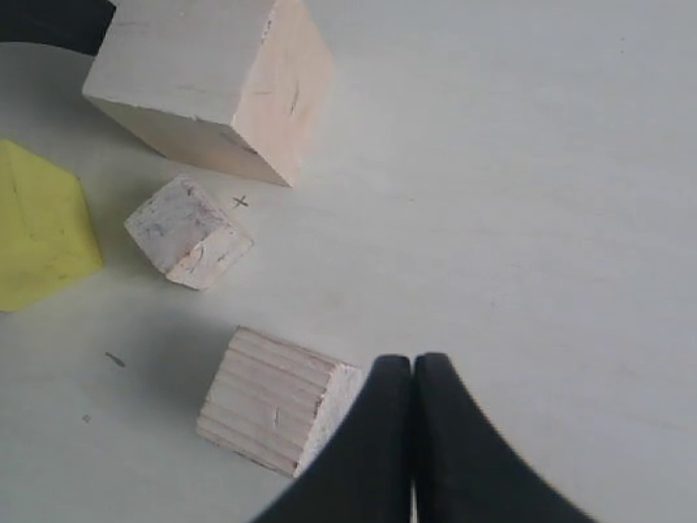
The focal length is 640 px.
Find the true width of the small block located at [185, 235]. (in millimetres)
I'd estimate 53 millimeters.
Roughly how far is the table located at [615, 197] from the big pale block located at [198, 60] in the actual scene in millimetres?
About 210 millimeters apart.
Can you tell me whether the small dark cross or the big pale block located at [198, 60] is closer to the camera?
The big pale block.
